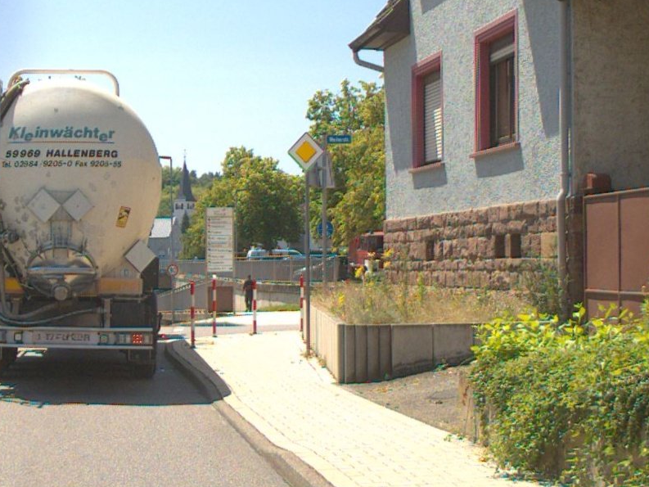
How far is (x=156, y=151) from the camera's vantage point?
639 inches

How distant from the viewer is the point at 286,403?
14283 millimetres

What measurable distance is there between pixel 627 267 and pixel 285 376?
178 inches

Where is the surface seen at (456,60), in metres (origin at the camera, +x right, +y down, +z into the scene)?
(2.01, -2.67, 20.71)

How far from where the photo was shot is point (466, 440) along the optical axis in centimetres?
1061

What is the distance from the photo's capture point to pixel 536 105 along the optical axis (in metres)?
17.5

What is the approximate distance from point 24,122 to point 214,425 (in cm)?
472

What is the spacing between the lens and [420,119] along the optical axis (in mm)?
23094

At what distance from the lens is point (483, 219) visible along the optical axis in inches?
766

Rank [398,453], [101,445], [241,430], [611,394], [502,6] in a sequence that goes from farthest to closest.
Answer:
[502,6], [241,430], [101,445], [398,453], [611,394]

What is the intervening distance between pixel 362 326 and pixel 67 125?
4203mm

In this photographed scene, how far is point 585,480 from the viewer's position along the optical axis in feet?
26.9

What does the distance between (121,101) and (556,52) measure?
5.40 meters

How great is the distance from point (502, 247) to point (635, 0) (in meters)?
4.01

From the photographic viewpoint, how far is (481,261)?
1962 centimetres

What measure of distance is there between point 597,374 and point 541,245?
923cm

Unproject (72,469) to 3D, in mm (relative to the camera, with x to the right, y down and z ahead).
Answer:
(-1942, 1663, 10050)

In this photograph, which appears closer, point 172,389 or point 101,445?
point 101,445

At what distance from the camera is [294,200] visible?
8008 centimetres

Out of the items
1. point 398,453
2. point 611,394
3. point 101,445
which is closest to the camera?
point 611,394

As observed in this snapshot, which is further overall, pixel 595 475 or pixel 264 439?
pixel 264 439

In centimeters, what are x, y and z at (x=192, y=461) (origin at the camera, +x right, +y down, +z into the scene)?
(-107, 168, 1063)

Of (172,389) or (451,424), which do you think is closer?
(451,424)
